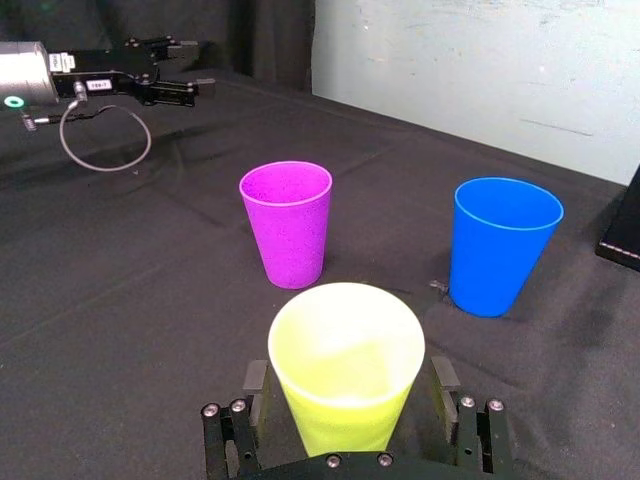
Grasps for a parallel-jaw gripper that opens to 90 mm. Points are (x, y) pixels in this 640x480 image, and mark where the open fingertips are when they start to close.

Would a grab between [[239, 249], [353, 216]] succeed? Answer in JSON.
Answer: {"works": true}

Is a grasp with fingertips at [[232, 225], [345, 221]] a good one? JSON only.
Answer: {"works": true}

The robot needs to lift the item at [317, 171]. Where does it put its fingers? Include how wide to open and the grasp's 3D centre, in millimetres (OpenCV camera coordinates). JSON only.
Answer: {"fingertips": [[230, 223], [346, 212]], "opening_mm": 84, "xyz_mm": [-25, -21, 287]}

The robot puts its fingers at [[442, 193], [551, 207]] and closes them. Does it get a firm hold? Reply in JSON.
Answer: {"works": false, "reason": "misses"}

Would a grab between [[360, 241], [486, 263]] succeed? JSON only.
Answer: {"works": false, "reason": "finger_hits_object"}

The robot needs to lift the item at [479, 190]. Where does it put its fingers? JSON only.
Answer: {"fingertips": [[433, 223], [566, 256]]}

